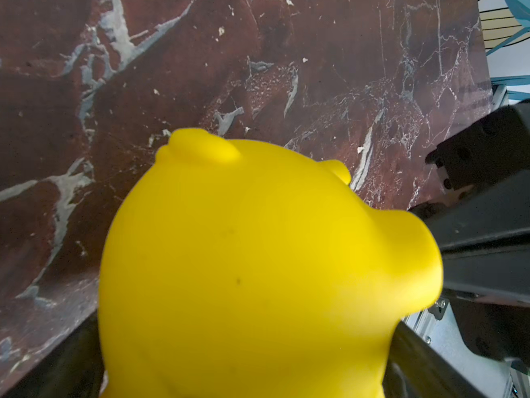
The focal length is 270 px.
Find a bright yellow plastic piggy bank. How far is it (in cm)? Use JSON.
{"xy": [262, 281], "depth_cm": 6.7}
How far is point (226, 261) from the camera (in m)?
0.07
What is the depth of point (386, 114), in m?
0.28
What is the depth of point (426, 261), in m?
0.08
